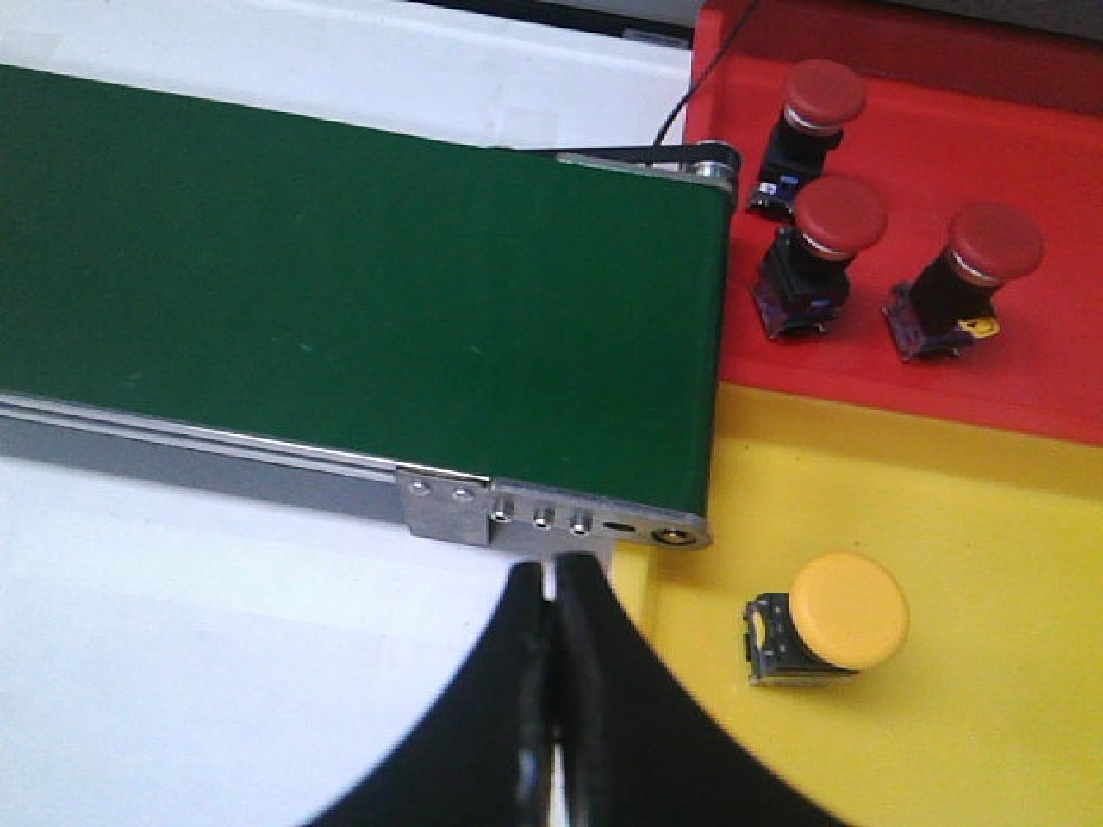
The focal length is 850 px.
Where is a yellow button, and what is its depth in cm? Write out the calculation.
Pixel: (848, 607)
Edges: (810, 648), (887, 571)
Size in pixels = √((887 - 810)² + (648 - 571)²) = 109 px
Real size ≈ 3.7 cm
Depth = focal length · real size / size in pixels = 850 · 3.7 / 109 = 28.9 cm
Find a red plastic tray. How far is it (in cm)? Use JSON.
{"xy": [936, 147], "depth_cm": 47.9}
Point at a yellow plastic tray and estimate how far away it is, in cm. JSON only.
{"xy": [978, 727], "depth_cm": 33.6}
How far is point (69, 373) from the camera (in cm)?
30.5
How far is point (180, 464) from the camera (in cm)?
36.4
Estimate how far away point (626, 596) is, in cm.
32.5
